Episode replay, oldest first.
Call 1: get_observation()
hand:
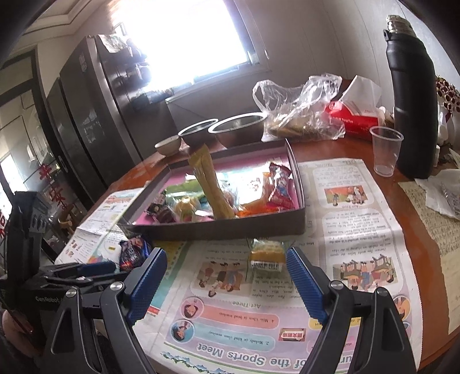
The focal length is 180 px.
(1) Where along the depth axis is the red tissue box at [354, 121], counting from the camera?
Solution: approximately 32.1 cm
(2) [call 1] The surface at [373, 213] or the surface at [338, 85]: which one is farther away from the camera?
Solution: the surface at [338, 85]
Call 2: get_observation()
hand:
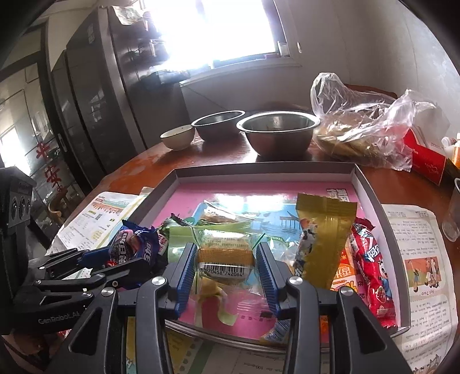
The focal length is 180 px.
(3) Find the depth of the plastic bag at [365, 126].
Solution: approximately 19.5 cm
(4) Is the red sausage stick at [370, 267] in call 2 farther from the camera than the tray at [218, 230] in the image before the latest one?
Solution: no
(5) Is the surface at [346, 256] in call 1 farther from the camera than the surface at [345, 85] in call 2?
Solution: no
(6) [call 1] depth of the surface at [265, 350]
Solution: approximately 10.8 cm
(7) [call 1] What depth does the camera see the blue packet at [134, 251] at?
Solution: approximately 22.5 cm
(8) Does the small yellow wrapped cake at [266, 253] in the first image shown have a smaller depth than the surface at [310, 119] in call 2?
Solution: yes
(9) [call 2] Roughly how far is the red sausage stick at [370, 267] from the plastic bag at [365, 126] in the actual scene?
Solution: approximately 22.0 cm
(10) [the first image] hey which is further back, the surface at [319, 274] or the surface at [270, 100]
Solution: the surface at [270, 100]
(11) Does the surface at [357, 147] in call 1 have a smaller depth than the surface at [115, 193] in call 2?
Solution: yes
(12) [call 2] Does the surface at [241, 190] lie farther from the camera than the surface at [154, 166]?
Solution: no
